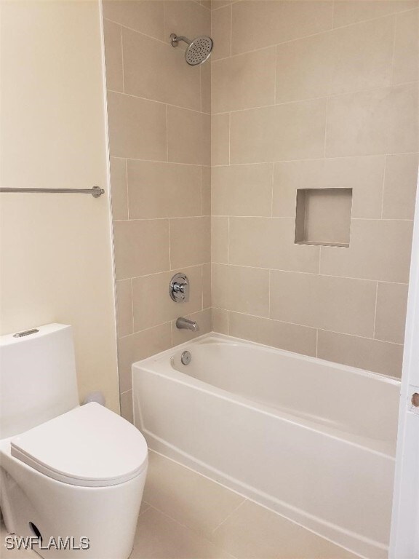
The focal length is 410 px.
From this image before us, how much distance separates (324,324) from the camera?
7.45 ft

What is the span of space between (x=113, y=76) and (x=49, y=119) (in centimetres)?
42

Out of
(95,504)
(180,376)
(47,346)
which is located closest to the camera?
(95,504)

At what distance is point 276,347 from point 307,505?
3.09ft

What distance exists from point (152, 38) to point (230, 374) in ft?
6.42

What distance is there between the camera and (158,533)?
1.72 metres

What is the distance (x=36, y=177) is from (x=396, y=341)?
1.84m

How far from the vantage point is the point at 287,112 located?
2.22 meters

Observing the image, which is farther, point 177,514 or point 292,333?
point 292,333

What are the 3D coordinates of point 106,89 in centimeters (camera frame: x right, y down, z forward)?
(-48, -89, 193)

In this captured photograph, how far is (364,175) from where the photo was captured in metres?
2.01

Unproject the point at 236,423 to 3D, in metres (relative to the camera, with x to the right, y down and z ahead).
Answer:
(0.13, 0.66, 1.88)

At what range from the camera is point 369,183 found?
2004 mm

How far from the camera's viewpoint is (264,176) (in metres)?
2.36

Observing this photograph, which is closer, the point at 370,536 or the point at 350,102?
the point at 370,536

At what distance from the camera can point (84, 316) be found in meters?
1.99

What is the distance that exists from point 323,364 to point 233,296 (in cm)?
70

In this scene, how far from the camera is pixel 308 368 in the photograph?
7.58ft

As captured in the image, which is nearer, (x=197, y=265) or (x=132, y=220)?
(x=132, y=220)

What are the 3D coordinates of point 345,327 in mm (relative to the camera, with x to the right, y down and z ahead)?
(733, 260, 2199)

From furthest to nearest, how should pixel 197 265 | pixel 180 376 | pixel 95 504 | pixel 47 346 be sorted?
pixel 197 265
pixel 180 376
pixel 47 346
pixel 95 504

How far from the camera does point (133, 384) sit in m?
2.28

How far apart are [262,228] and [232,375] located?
0.95 metres
